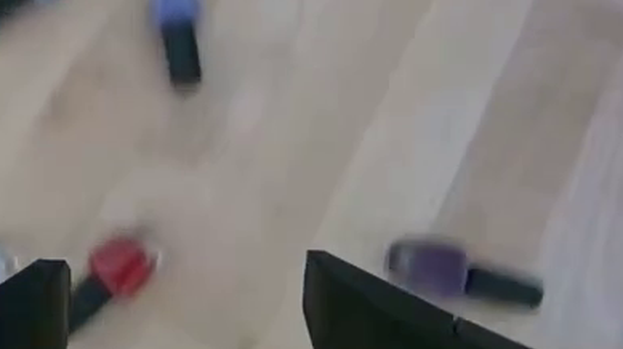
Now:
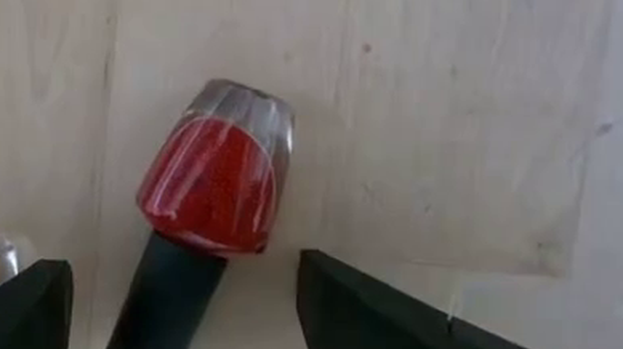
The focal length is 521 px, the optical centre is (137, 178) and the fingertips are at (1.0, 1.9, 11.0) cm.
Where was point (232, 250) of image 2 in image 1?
[117, 293]
